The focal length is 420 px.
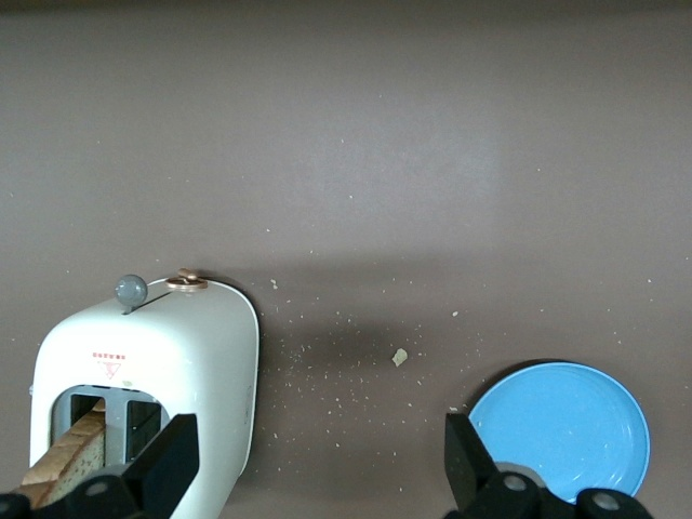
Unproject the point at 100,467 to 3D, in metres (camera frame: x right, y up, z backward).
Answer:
(-0.183, -0.149, -0.304)

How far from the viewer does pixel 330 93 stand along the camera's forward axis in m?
0.421

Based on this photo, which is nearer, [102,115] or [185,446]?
[185,446]

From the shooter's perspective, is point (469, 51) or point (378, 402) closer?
point (469, 51)

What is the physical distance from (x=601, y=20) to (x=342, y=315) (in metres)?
0.390

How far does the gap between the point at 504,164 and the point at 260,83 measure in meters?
0.261

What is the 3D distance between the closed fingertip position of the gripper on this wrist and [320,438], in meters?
0.332

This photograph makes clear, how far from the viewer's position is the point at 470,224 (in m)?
0.434

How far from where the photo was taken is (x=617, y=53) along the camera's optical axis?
408mm

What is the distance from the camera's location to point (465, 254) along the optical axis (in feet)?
1.436

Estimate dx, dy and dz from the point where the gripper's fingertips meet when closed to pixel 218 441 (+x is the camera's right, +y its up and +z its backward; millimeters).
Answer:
(-97, -83, -177)

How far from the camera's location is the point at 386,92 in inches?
16.52

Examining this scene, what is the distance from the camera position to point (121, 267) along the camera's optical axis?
450 mm

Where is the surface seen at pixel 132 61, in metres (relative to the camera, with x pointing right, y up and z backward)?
(-0.221, 0.207, -0.422)

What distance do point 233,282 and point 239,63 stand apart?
0.737 ft

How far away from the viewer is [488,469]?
114 millimetres

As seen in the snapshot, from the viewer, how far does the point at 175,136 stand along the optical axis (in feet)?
1.414

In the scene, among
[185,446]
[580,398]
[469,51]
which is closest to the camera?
[185,446]

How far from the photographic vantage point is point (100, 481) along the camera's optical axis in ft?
0.343

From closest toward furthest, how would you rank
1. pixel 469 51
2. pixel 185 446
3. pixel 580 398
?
pixel 185 446
pixel 469 51
pixel 580 398

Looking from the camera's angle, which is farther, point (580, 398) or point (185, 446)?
point (580, 398)

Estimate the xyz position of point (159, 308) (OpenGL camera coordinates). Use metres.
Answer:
(-0.148, -0.035, -0.325)

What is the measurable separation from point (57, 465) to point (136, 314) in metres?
0.105

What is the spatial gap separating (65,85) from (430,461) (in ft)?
1.834

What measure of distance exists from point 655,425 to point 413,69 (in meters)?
0.461

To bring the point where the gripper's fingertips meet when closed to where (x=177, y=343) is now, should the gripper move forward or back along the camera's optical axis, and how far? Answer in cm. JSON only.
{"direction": "forward", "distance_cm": 13.3}

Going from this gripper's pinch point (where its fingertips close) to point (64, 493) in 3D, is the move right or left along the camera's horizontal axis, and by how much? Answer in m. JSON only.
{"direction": "left", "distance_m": 0.172}
